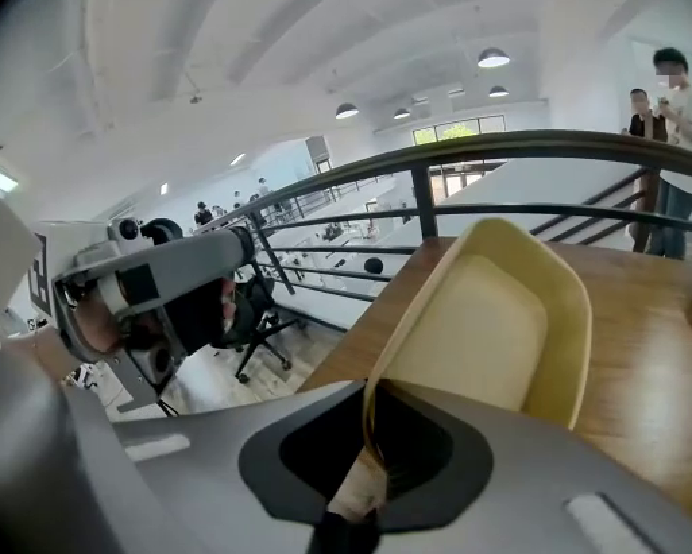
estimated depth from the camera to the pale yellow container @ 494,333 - 5.1 inches
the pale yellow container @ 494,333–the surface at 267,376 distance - 58.7 inches
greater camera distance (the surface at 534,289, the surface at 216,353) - the surface at 216,353
